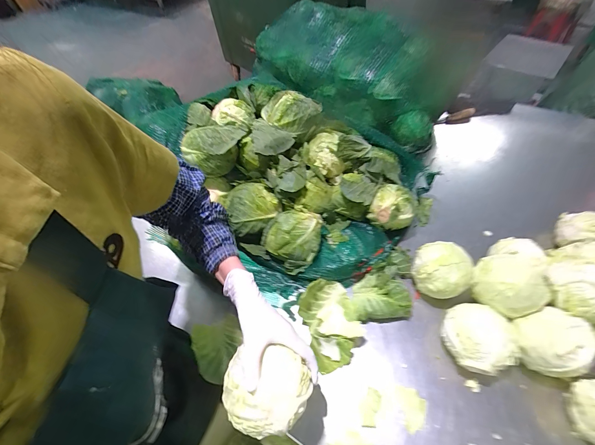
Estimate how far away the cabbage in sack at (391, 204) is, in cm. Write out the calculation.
Edges: (402, 186), (384, 229)
Physical size ≈ 11.4 cm
Size in the image = √((402 - 384)² + (229 - 186)²) = 47 px
Focal length ≈ 270 px
Distance from the camera = focal length × physical size / size in the image = 270 × 11.4 / 47 = 65.5 cm
